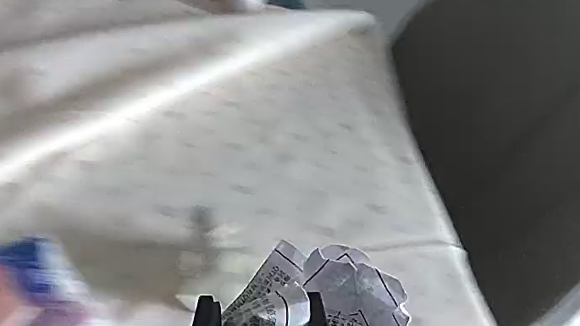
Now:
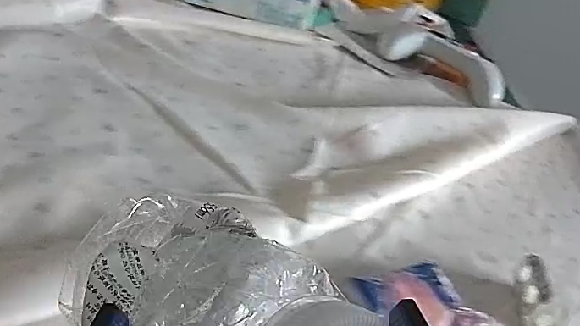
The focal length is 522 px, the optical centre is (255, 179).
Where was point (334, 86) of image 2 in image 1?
[32, 24]
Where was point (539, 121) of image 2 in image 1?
[309, 22]
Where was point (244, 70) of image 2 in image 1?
out of view
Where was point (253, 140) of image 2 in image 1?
out of view
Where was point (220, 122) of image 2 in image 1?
out of view
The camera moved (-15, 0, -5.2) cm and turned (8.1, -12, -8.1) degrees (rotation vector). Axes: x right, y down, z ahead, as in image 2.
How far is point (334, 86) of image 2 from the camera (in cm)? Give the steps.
In image 1: (32, 24)
Lens distortion: too large to triangulate
Estimated depth ≈ 46.2 cm
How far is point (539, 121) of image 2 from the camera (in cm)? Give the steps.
In image 1: (309, 22)
Lens distortion: too large to triangulate
Estimated depth ≈ 50.8 cm
